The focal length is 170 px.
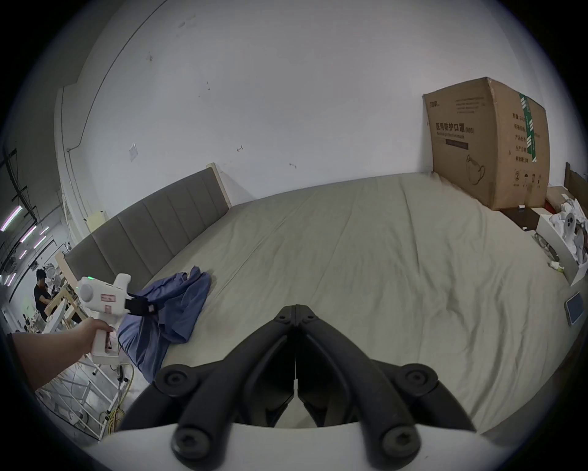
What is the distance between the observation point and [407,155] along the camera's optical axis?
859 millimetres

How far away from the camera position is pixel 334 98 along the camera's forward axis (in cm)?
79.5

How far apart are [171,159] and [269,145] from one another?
989 mm

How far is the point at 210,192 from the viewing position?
3.670 ft

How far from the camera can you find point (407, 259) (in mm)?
351

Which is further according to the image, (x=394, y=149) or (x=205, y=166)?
(x=205, y=166)

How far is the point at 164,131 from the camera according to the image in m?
1.096

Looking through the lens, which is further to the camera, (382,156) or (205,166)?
(205,166)

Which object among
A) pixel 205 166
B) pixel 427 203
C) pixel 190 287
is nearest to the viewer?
pixel 190 287

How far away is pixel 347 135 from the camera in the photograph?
2.956 ft

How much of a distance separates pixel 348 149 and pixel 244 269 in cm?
90.4

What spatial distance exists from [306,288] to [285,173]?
92.3 cm

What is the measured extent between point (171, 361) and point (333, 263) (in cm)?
46.6

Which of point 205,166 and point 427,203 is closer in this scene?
point 427,203

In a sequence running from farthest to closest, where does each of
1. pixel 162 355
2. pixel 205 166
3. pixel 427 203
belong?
pixel 205 166 → pixel 427 203 → pixel 162 355

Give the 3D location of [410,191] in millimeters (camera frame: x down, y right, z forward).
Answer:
(-197, 521, 653)

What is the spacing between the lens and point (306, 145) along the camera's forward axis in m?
0.993

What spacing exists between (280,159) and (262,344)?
1155 millimetres

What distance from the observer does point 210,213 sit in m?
1.102

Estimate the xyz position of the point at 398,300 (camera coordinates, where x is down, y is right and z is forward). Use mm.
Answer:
(122, 197, 275)

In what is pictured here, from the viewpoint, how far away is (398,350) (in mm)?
199

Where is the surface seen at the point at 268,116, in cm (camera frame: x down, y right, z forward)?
(-75.7, -16.3, 93.7)

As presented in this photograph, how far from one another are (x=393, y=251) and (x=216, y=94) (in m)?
1.407
